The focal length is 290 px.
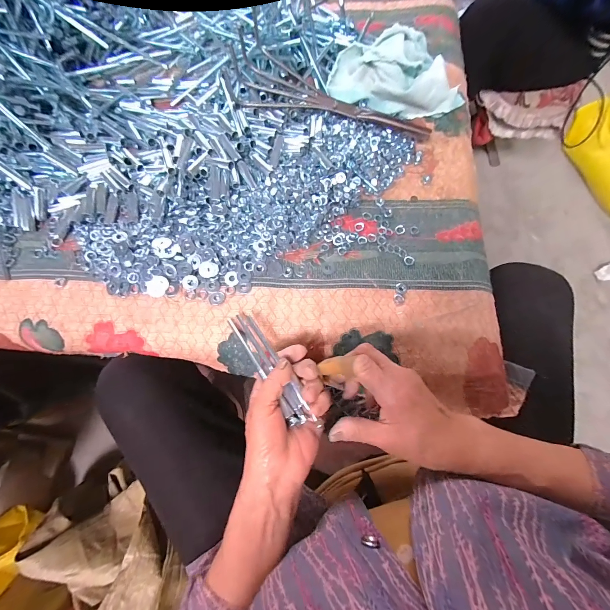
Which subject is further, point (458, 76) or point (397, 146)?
point (458, 76)

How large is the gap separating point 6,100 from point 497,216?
1261 millimetres

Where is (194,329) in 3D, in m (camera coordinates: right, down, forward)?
(-0.135, 0.030, 0.351)

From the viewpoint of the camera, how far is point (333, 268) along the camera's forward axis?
38.6 centimetres

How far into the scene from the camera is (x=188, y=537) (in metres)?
0.338

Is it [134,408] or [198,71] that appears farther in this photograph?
[198,71]

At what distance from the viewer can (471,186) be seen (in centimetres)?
42.1

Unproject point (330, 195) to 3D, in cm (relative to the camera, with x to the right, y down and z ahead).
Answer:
(3.6, -15.4, 40.4)

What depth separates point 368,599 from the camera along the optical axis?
178 millimetres

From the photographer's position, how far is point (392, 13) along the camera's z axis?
53.7 centimetres

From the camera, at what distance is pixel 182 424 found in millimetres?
378

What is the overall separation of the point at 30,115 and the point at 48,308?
291 mm

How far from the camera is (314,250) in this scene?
0.396m

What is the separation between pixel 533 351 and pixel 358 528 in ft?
1.187

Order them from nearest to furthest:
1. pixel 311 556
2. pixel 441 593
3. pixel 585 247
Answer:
pixel 441 593 < pixel 311 556 < pixel 585 247

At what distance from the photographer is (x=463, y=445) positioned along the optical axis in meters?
0.244

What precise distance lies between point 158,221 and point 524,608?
482 mm

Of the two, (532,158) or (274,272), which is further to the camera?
(532,158)

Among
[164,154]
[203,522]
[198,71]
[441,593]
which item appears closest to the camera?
[441,593]

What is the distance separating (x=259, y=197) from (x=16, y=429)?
88.0cm

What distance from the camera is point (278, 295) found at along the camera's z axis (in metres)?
0.373

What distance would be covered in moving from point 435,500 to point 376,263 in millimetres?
264

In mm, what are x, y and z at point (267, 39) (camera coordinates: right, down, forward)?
(-57, -403, 436)
